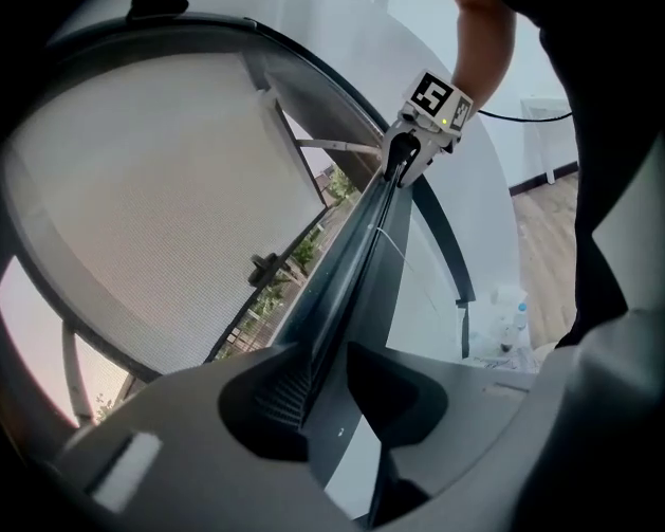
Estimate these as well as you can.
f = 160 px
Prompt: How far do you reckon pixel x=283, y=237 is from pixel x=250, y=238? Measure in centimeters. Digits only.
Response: 11.9

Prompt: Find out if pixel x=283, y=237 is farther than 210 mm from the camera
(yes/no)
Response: Yes.

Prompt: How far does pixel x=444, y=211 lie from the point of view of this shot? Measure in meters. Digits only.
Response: 0.527

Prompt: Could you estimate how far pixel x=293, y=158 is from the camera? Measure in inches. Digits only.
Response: 20.8

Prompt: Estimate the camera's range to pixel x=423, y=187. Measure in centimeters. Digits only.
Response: 50.3

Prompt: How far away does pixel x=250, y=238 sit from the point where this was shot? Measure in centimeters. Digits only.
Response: 42.9

